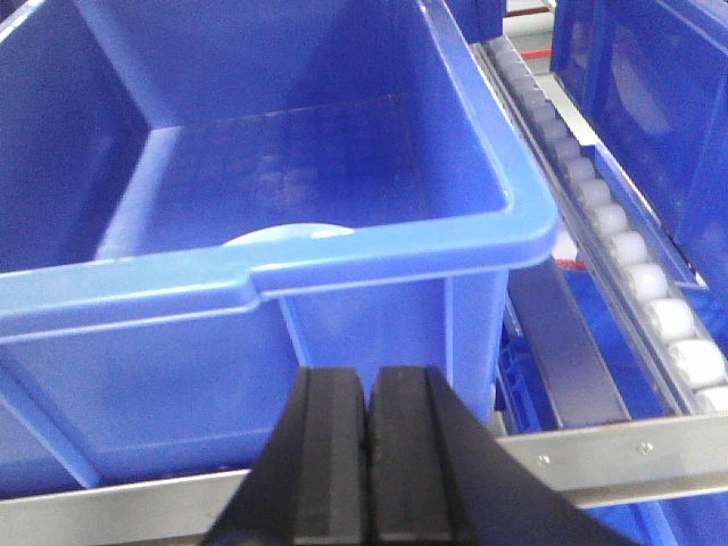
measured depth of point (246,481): 79mm
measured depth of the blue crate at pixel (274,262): 209mm
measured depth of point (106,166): 571mm
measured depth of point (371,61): 617mm
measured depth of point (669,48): 400mm
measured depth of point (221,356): 248mm
